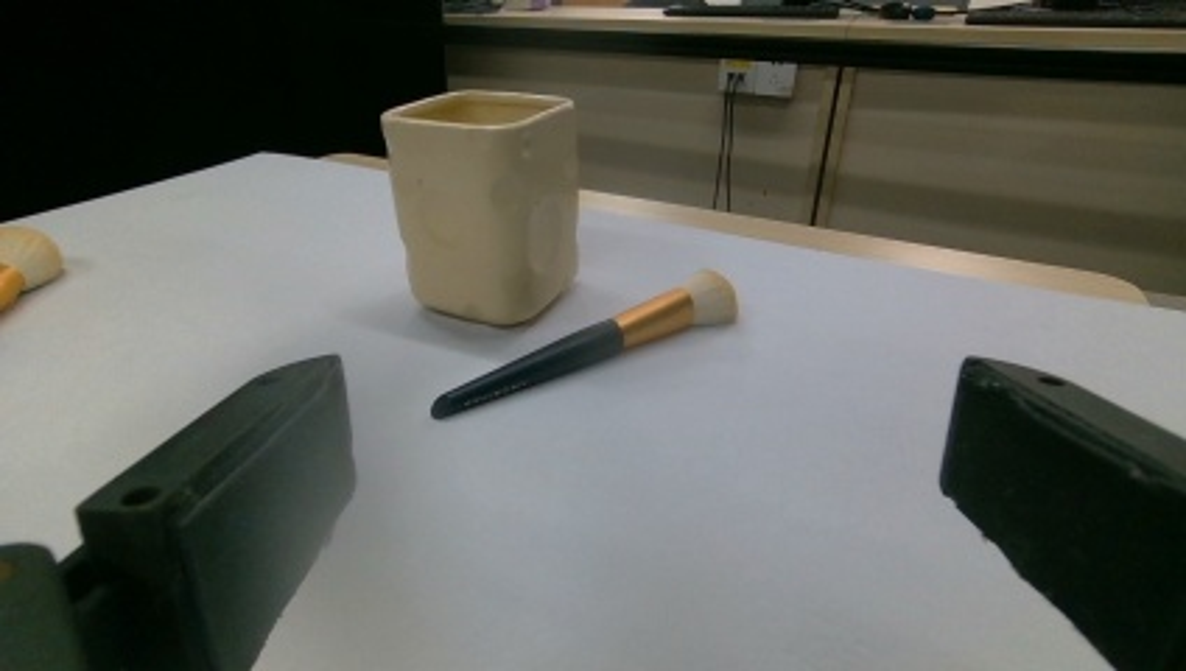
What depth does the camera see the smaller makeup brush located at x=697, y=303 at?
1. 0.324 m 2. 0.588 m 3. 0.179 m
1
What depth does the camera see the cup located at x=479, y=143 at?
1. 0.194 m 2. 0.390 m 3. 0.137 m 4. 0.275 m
4
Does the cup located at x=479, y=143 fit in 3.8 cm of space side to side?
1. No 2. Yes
1
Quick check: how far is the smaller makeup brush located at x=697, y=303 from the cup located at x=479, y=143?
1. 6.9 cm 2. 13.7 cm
2
